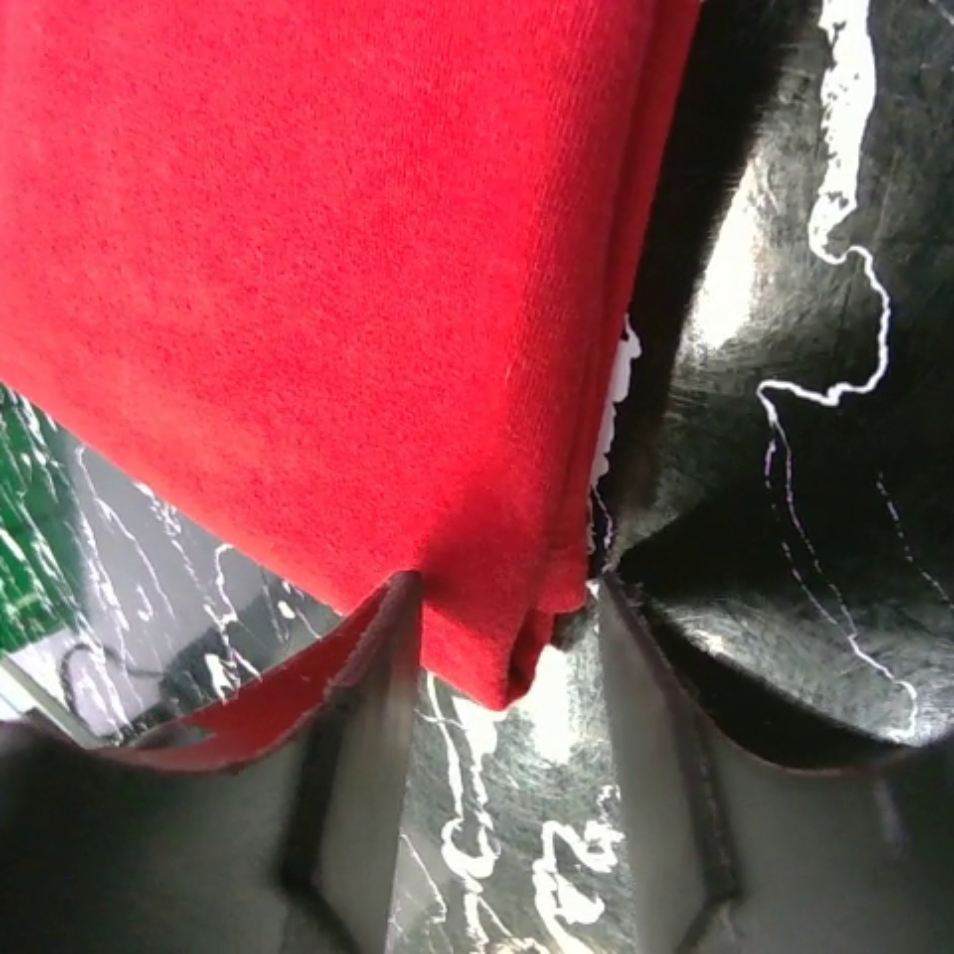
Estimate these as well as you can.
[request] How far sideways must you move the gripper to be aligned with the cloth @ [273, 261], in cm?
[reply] Roughly 4.2 centimeters to the left for the cloth @ [273, 261].
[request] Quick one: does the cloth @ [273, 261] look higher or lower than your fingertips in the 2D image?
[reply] The cloth @ [273, 261] is higher in the 2D image.
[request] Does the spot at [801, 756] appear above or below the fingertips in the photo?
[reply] In the photo, the spot at [801, 756] is below the fingertips.
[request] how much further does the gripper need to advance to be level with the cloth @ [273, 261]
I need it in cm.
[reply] I'd say 4.1 centimeters.
